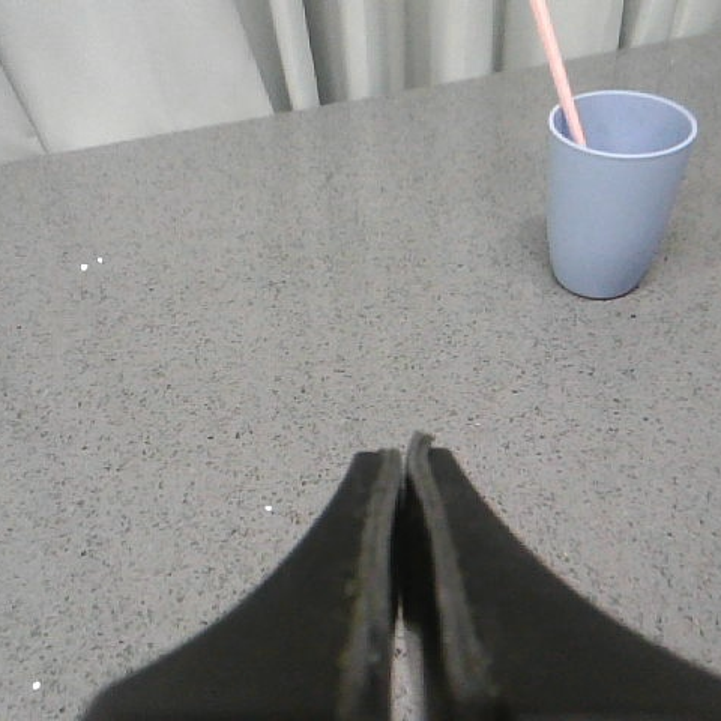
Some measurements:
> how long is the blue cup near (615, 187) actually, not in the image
Somewhere around 0.119 m.
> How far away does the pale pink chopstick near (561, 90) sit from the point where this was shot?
About 0.415 m.
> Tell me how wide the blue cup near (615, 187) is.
Around 0.067 m, I'd say.
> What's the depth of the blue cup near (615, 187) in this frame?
About 0.388 m.
